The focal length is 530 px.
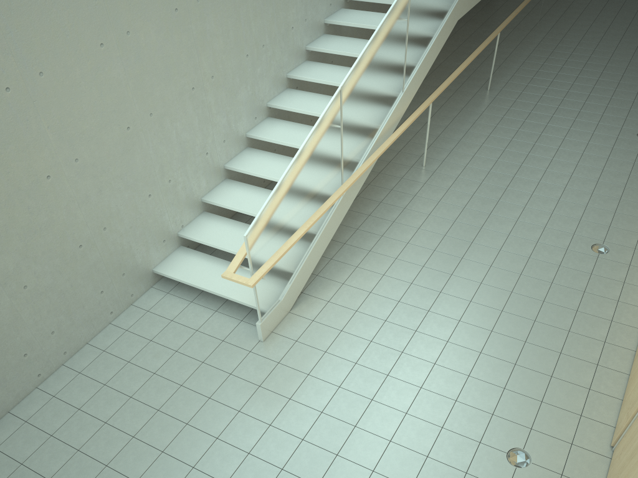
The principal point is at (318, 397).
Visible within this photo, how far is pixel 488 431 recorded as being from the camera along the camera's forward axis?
14.3ft

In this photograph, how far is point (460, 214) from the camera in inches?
251

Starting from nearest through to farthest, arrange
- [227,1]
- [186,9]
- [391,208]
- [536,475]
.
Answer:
[536,475] < [186,9] < [227,1] < [391,208]

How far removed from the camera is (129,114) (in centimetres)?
473

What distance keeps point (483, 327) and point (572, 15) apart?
374 inches

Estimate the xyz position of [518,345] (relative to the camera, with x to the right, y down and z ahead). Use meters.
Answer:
(1.87, -0.48, 4.95)

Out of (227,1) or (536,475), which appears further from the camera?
(227,1)

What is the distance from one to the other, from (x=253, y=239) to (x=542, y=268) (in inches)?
125

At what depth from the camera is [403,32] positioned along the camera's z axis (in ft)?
17.8

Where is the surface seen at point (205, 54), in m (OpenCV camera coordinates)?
(-1.12, -3.41, 5.25)

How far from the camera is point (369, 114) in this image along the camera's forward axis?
17.8 feet

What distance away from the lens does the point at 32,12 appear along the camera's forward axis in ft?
12.2

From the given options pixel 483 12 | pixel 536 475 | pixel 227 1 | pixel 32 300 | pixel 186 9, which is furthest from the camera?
pixel 483 12

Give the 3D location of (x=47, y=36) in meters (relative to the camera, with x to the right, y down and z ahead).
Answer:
(-1.98, -2.64, 3.87)

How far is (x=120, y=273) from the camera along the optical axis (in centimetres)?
530

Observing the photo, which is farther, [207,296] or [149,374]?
[207,296]

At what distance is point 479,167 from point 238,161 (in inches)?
127

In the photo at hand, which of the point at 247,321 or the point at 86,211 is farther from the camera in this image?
the point at 247,321

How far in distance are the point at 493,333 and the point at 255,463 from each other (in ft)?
8.52

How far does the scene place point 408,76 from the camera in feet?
19.5

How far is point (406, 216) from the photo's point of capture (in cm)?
638

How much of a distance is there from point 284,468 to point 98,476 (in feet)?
4.91

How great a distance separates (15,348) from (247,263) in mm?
2523
